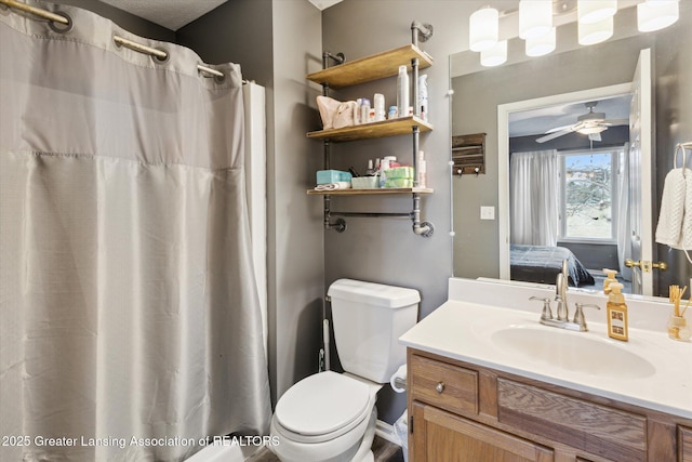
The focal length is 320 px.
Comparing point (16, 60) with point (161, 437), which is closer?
point (16, 60)

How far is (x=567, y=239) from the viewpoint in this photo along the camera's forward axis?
127cm

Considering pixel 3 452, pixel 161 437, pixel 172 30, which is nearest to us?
pixel 3 452

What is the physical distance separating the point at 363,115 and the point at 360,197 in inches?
17.1

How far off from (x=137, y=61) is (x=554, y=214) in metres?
1.75

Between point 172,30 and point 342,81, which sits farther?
point 172,30

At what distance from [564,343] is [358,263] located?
991mm

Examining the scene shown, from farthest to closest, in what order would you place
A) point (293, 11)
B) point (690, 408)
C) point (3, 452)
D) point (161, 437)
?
point (293, 11), point (161, 437), point (3, 452), point (690, 408)

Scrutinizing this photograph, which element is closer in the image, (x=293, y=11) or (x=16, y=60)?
(x=16, y=60)

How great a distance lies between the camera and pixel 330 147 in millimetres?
1871

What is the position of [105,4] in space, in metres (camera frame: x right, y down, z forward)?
(-1.29, -1.22, 1.75)

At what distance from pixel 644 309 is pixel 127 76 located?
2059mm

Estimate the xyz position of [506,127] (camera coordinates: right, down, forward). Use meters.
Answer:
(0.69, -0.44, 1.39)

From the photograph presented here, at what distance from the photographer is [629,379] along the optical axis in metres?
0.95

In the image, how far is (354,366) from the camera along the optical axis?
1606 millimetres

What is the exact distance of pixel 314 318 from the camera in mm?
1884

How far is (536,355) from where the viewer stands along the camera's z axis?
1123 millimetres

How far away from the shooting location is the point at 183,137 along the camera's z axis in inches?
53.5

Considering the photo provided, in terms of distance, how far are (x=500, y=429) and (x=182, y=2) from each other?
240 cm

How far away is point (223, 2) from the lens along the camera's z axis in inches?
69.7

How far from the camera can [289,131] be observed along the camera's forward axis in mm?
1703

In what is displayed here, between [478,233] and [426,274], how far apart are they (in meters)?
0.31

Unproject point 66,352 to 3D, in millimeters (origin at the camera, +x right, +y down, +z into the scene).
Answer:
(-945, 409, 1097)
